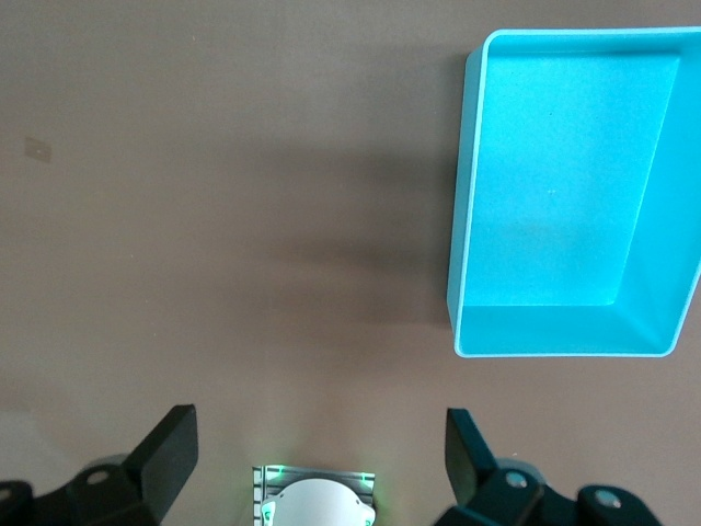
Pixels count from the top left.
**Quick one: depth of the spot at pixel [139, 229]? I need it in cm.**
52 centimeters

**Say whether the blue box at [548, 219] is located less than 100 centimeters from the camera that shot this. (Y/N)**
Y

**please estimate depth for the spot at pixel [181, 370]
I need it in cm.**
60 centimeters

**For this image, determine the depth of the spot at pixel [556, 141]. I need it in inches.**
19 inches

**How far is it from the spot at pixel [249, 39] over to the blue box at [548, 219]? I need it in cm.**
39 centimeters

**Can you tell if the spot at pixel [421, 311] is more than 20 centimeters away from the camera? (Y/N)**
Y

